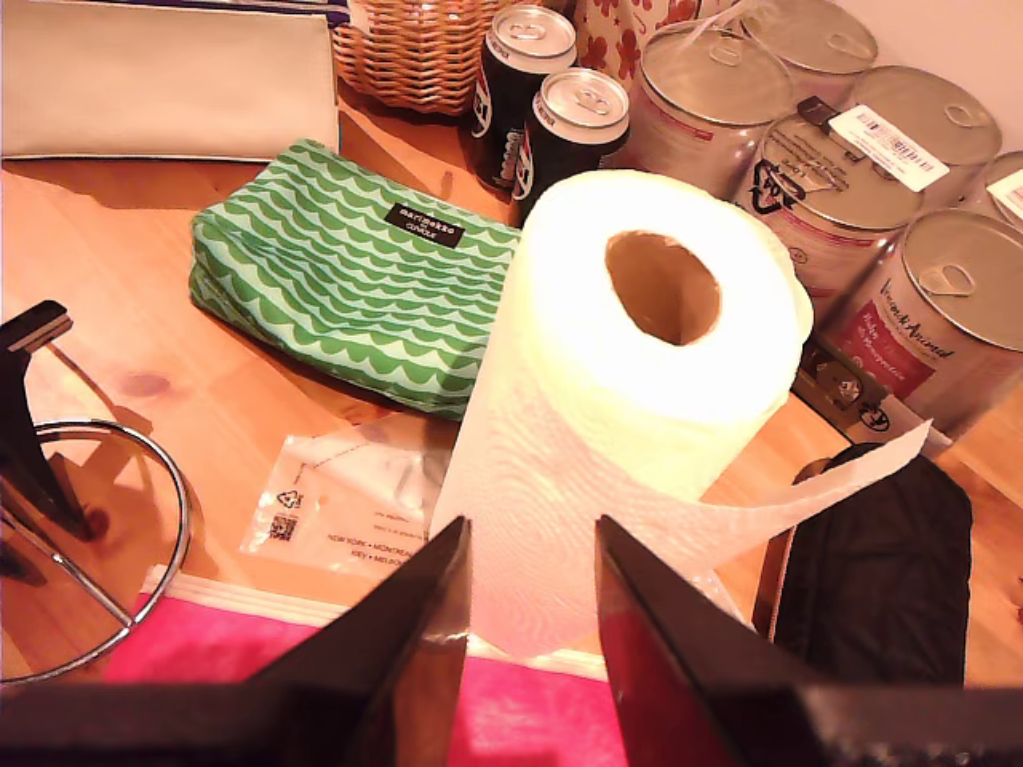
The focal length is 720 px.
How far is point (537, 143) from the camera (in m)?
0.441
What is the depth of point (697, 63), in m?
0.462
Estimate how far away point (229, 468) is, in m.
0.394
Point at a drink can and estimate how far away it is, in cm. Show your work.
Location: (577, 120)
Edges: (525, 139), (606, 156)
Apparent size = √((606 − 525)² + (156 − 139)²) = 83 px
True size ≈ 5.1 cm
Depth = focal length × true size ÷ apparent size = 720 × 5.1 ÷ 83 = 44.2 cm
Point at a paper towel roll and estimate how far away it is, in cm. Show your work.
Location: (644, 358)
Edges: (521, 238), (698, 567)
Apparent size = √((698 − 521)² + (567 − 238)²) = 374 px
True size ≈ 11.6 cm
Depth = focal length × true size ÷ apparent size = 720 × 11.6 ÷ 374 = 22.3 cm
